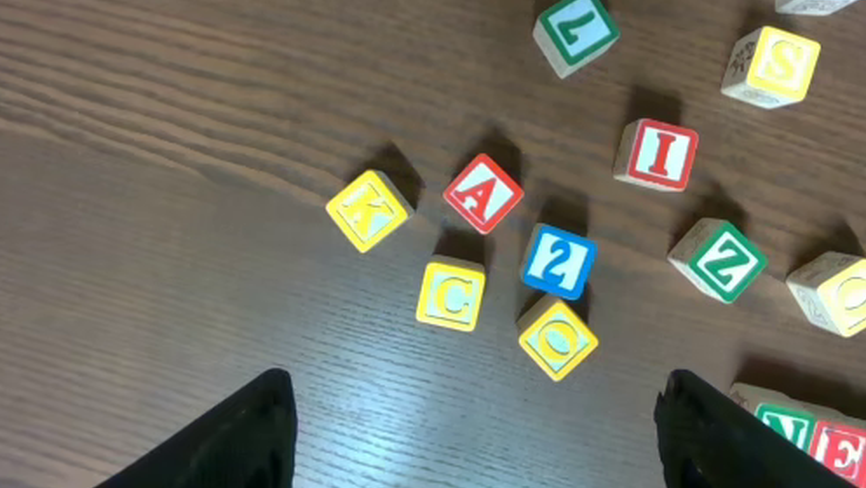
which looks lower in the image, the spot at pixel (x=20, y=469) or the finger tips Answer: The spot at pixel (x=20, y=469)
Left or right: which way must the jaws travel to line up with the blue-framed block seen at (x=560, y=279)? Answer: Right
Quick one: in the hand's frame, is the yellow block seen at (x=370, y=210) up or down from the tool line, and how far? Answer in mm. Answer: Down 53 millimetres
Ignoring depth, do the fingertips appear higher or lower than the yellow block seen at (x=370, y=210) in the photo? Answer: Lower
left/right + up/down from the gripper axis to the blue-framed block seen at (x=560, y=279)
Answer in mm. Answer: Right 43 millimetres, down 83 millimetres
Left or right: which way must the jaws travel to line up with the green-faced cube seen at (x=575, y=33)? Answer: Right
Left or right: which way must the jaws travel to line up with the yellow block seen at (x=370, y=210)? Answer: Left
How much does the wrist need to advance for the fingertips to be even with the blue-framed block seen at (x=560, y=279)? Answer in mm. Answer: 161 millimetres
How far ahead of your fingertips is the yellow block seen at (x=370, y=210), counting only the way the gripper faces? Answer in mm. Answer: 176 millimetres
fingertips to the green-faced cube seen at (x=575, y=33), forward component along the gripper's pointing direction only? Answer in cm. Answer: 21.1 centimetres
